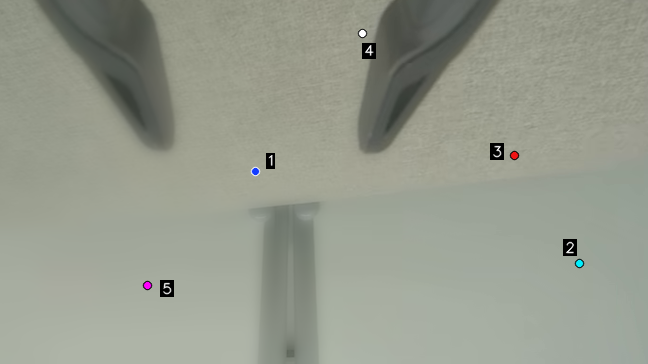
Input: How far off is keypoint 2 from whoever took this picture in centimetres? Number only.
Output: 62.2
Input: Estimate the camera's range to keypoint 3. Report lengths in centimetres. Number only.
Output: 34.2
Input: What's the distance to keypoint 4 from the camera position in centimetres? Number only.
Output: 22.4
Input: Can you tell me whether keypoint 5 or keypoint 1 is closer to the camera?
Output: keypoint 1
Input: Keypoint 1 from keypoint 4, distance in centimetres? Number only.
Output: 15.0
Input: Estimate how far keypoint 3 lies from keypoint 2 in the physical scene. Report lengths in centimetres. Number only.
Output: 36.1
